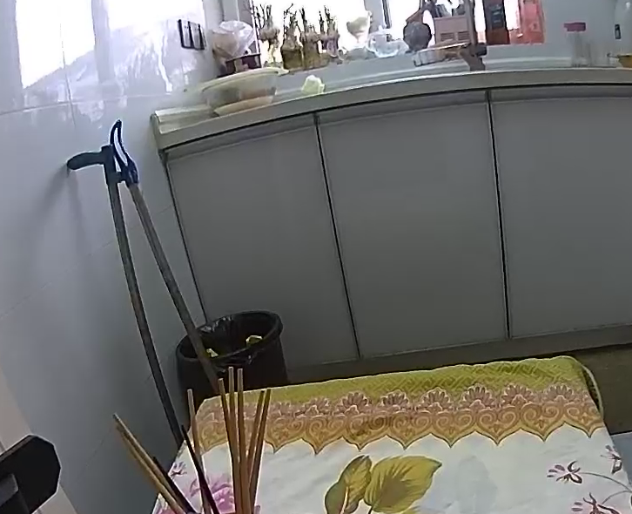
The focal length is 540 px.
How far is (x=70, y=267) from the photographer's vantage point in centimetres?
91.9

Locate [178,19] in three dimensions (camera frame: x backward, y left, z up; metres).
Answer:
(-1.516, 0.452, 0.740)

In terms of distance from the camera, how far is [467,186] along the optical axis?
1253 millimetres

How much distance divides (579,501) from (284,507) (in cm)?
35.3

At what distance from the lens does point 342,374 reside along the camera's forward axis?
1434 mm

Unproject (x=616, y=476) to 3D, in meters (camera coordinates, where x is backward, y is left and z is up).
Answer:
(-0.507, -0.342, -0.246)

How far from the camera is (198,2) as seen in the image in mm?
1710

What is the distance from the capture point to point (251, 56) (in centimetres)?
180.2

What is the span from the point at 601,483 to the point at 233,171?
3.559 feet

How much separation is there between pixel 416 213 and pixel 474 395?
0.636 meters

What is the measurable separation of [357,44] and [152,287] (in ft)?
3.630

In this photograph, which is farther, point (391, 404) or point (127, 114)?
point (127, 114)

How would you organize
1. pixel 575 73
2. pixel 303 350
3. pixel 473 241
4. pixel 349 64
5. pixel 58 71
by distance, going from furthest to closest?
pixel 349 64
pixel 303 350
pixel 473 241
pixel 575 73
pixel 58 71

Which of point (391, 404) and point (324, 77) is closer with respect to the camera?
point (391, 404)

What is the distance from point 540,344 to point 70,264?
1153 millimetres

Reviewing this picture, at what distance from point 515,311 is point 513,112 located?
51.5cm

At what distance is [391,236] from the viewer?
131.6cm

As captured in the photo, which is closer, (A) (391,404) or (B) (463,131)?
(A) (391,404)

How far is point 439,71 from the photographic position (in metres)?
1.552

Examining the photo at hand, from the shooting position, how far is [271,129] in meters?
1.287

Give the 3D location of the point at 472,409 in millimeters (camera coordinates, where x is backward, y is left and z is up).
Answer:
(-704, -216, -212)

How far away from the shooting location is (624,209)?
1.193 meters

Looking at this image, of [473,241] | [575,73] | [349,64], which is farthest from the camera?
[349,64]
